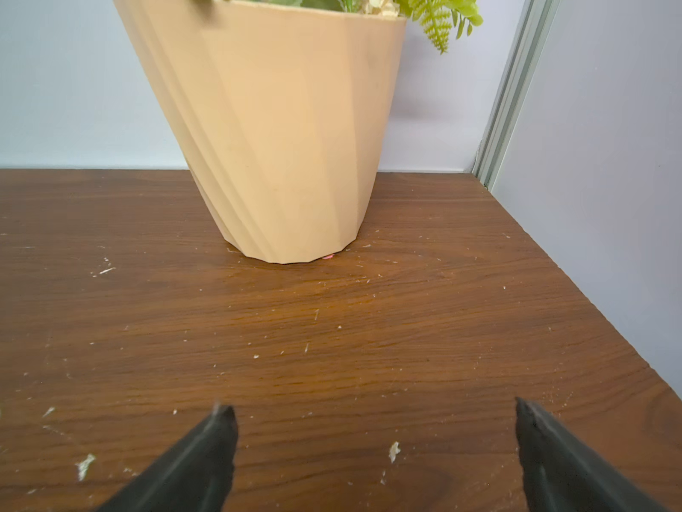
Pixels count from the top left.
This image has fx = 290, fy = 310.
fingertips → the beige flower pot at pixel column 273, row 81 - 17.5cm
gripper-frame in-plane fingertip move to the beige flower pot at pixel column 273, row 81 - left 5.8cm, up 10.0cm
